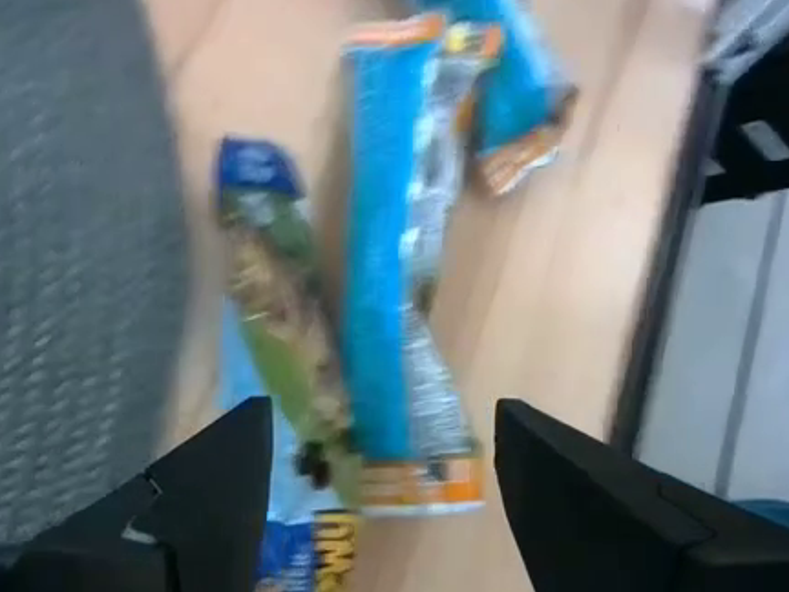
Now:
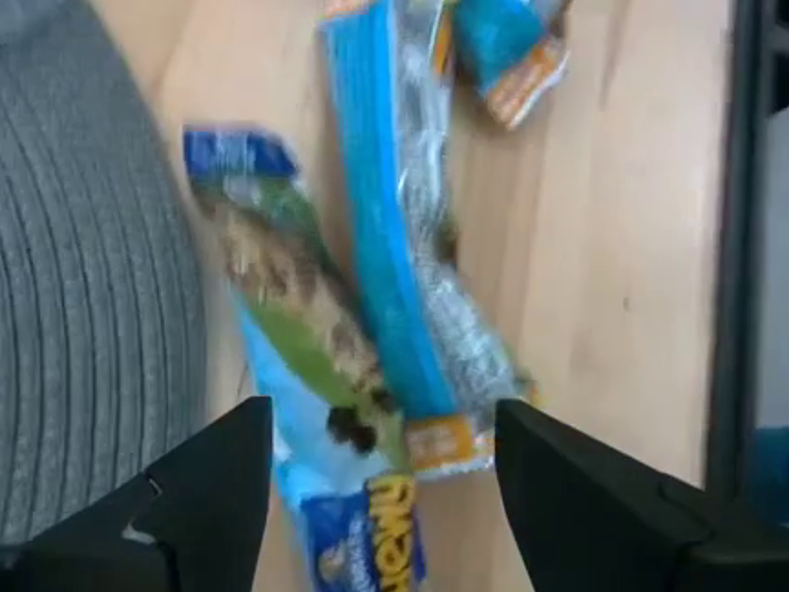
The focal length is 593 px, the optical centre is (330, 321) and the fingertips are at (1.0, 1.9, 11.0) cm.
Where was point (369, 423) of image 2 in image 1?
[331, 459]
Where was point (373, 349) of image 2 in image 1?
[347, 390]
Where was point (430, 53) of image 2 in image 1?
[454, 117]
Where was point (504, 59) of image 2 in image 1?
[509, 133]
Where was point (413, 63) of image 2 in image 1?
[438, 122]
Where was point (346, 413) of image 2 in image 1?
[312, 447]
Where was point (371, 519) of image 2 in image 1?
[317, 553]
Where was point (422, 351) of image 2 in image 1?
[391, 399]
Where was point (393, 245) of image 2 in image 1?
[385, 291]
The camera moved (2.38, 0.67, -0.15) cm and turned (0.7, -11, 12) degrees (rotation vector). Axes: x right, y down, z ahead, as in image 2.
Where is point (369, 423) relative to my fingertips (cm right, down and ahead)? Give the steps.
In image 1: (331, 459)
Lens distortion: small
Without the rotation = (331, 459) rotated by (-0.7, 11, -12) degrees = (476, 455)
Parallax in x = 476 - 369 = 107 px
Pixels from centre = 476 - 330 = 146 px
Depth = (focal length * move right - pixels from centre * move ahead) / parallax = (593 * 2.38 - 146 * (-0.15)) / 107 = (1411.34 - (-21.9)) / 107 = 1433.24 / 107 = 13.4 cm
Right of the camera = (x - centre x) * depth / focal length = (369 - 330) * 13.4 / 593 = 0.9 cm
Down from the camera = (y - centre y) * depth / focal length = (423 - 321) * 13.4 / 593 = 2.3 cm
Offset = (right, down, depth) - fingertips = (0.9, 2.3, 13.4) - (1.0, 1.9, 11.0) = (-0.1, 0.4, 2.4) cm
Between the fingers? no
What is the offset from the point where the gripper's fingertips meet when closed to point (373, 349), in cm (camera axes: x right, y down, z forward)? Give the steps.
In image 1: (347, 390)
Lens distortion: small
Without the rotation = (347, 390) rotated by (-0.7, 11, -12) degrees = (478, 382)
Parallax in x = 478 - 373 = 105 px
Pixels from centre = 478 - 330 = 148 px
Depth = (focal length * move right - pixels from centre * move ahead) / parallax = (593 * 2.38 - 148 * (-0.15)) / 105 = (1411.34 - (-22.2)) / 105 = 1433.54 / 105 = 13.7 cm
Right of the camera = (x - centre x) * depth / focal length = (373 - 330) * 13.7 / 593 = 1.0 cm
Down from the camera = (y - centre y) * depth / focal length = (349 - 321) * 13.7 / 593 = 0.6 cm
Offset = (right, down, depth) - fingertips = (1.0, 0.6, 13.7) - (1.0, 1.9, 11.0) = (0.0, -1.3, 2.7) cm
Between the fingers? no
